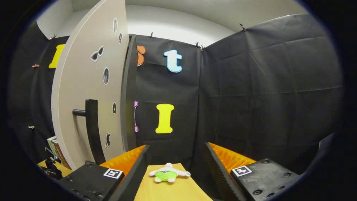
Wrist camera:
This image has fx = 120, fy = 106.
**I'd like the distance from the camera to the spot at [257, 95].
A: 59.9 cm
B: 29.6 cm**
A

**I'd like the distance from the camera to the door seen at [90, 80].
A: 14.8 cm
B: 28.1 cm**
A

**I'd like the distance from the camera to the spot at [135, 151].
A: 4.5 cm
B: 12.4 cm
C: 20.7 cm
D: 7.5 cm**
B

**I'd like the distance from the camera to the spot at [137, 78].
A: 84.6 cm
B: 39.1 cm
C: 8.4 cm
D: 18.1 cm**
A

